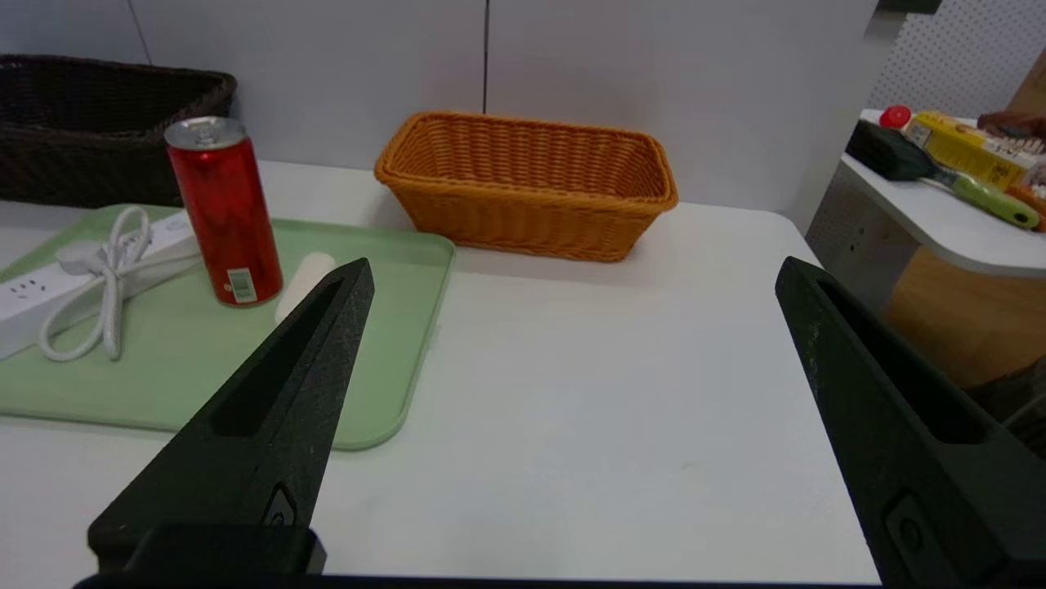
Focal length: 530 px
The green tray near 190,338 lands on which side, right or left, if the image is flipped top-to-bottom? left
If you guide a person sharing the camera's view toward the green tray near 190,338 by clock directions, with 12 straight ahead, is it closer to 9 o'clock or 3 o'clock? 9 o'clock
